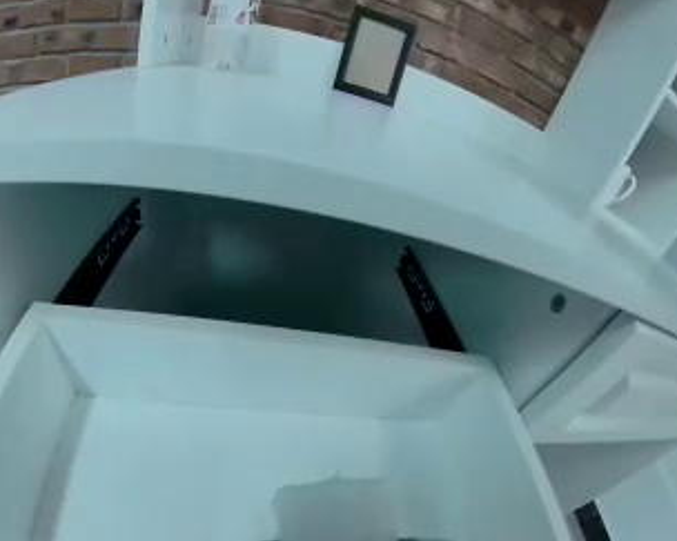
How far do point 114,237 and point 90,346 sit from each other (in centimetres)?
17.7

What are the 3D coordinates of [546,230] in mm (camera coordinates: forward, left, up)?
(159, -103, 24)

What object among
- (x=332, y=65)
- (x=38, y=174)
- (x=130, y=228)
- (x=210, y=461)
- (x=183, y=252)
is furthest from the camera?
(x=332, y=65)

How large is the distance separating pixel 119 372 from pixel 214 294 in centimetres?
27.9

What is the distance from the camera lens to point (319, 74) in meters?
0.571

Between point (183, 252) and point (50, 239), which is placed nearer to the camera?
point (50, 239)

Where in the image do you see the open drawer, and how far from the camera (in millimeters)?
(16, 459), 117 millimeters

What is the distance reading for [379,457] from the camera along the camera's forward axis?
0.216m

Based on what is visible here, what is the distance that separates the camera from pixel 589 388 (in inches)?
7.64

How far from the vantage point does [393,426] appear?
24.2cm

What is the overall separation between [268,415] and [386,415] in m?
0.094

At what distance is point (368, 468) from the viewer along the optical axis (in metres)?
0.207

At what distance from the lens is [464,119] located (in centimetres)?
64.1

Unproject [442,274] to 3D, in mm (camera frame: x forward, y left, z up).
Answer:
(355, -110, -2)

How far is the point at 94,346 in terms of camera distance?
17.6 cm

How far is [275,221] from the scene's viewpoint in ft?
1.474

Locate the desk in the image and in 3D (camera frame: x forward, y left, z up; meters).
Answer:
(272, 161), at (0.102, 0.019, 0.033)

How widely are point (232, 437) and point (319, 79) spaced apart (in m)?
0.582

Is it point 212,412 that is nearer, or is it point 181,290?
point 212,412
